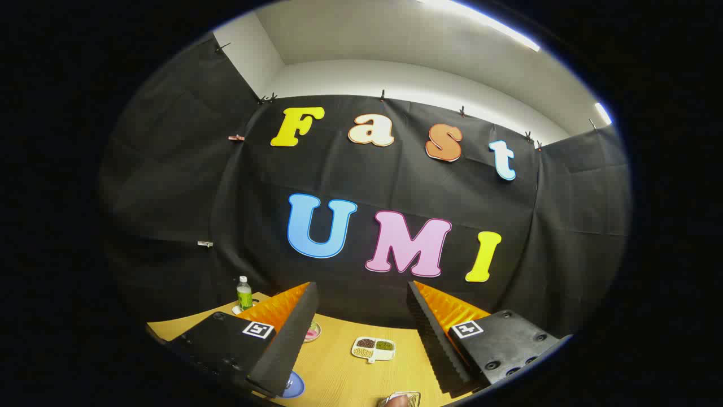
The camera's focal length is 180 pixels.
What distance is point (242, 270) from the camera at, in centimeters? Number only.
86.3
Depth to point (336, 338), please. (Unit: centimeters) Number only.
56.5
depth from camera for point (319, 82)
(Unit: centimeters) Number only.
98.5
How much is the distance from point (319, 82) to point (242, 270), in centimeters? Number only.
151.0
Looking at this photo, what's the depth of point (340, 149), in centimeters? Number only.
90.2
